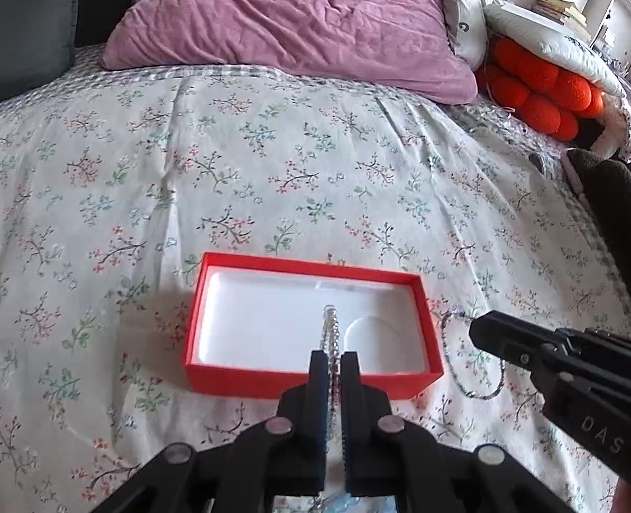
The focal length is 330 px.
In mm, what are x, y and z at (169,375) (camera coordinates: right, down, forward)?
(-113, 89, 219)

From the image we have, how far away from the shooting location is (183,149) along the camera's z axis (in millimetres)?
342

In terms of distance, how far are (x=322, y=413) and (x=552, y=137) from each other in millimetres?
1006

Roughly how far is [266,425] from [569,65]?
94.7cm

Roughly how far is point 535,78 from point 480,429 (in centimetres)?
85.0

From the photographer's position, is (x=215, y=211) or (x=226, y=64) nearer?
(x=215, y=211)

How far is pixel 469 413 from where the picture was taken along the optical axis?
0.243m

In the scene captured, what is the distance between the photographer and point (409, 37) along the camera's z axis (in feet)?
1.872

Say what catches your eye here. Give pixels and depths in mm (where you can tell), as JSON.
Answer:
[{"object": "red box", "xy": [311, 341]}, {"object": "dark bead bracelet", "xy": [473, 360]}, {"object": "orange bobbly cushion", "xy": [538, 84], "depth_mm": 621}, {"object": "soft flowered cover", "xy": [81, 222], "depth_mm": 274}]

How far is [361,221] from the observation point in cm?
35.3

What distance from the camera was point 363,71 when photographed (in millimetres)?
568

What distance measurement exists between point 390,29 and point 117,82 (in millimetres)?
536

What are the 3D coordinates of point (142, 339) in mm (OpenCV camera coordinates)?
(-138, 63, 226)

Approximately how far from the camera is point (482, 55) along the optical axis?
680 mm

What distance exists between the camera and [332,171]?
0.391m

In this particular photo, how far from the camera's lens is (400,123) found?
18.50 inches

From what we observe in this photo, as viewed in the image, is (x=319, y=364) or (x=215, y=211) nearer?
(x=319, y=364)

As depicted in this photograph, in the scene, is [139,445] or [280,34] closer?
[139,445]
